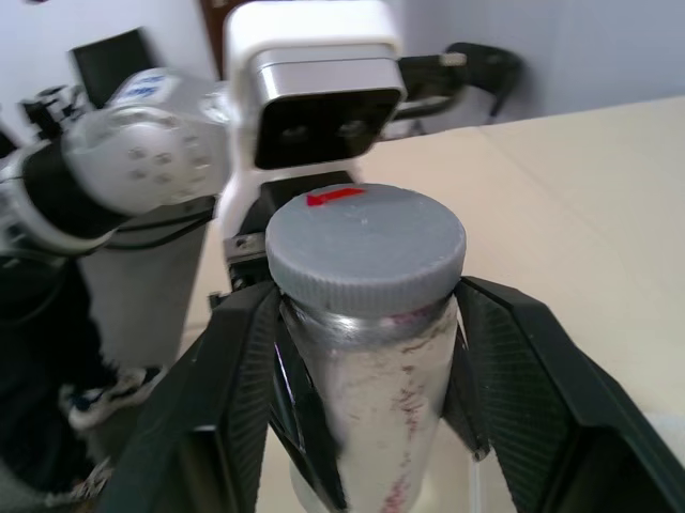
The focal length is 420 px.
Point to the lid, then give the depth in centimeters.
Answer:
(366, 244), 9.2 centimeters

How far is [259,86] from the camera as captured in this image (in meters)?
0.103

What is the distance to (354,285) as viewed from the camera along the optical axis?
81mm

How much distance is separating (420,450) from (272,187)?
0.315 ft

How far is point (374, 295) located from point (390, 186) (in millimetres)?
47

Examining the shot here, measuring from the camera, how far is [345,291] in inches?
3.25

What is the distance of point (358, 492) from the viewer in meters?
0.119

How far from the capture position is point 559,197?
1.549ft

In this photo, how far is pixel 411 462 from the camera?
117 millimetres

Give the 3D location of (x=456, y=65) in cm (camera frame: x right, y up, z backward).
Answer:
(3.8, 5.9, -13.2)

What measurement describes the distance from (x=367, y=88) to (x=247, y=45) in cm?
3.1

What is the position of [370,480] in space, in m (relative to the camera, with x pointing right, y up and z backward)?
(0.010, -0.063, -0.116)

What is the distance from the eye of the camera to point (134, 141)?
0.630 ft

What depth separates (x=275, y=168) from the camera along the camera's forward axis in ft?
0.451

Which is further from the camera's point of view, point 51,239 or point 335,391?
point 51,239

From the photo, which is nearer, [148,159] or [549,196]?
[148,159]

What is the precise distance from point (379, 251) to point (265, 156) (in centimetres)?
5.8

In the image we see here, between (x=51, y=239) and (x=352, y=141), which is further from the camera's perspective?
(x=51, y=239)
